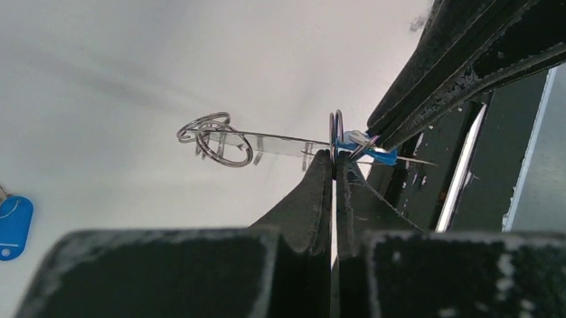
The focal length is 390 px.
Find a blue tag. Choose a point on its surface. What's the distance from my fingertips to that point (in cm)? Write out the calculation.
Where the fingertips would meet: at (335, 157), depth ≈ 14.9 cm
Blue tag: at (16, 209), depth ≈ 29.4 cm
Forward = object depth − fingertip depth = 29.4 − 14.9 = 14.5 cm
Right of the fingertips ≈ -24.5 cm
Down from the fingertips ≈ 5.7 cm
Straight-line distance = √(forward² + right² + down²) = √(14.5² + (-24.5)² + 5.7²) = 29.0 cm
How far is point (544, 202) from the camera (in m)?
0.412
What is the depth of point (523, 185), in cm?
40.9
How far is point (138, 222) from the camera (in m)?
0.320
